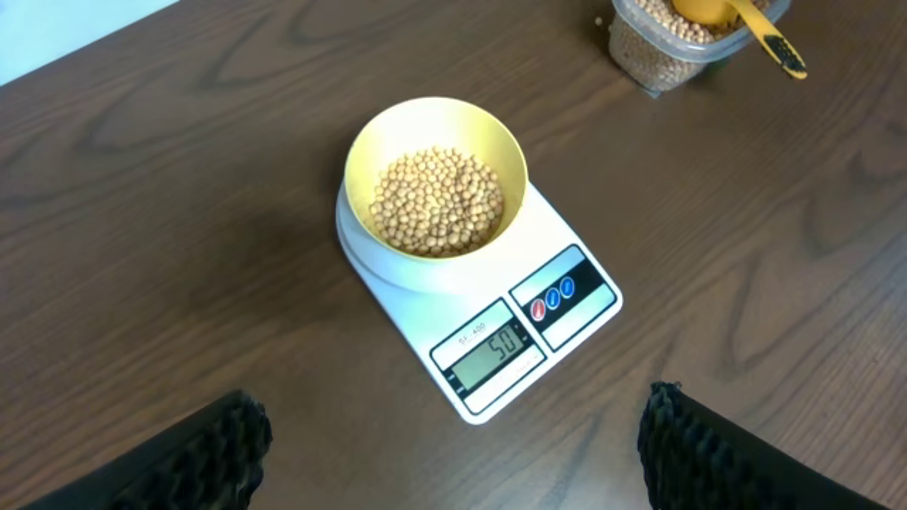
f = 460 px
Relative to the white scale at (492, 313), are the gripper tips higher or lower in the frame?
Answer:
lower
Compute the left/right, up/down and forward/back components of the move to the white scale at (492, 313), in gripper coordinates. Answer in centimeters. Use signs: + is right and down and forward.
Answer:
(+2.5, +11.3, +21.2)
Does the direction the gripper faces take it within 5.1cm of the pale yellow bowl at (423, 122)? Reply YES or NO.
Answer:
YES
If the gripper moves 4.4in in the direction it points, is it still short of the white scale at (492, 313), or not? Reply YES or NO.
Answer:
YES
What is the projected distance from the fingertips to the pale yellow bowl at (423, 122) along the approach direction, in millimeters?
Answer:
270
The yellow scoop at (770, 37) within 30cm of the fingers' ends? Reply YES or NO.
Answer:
NO
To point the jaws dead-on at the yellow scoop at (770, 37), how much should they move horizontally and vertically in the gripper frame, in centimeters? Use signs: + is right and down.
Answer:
(+24.8, -6.9)
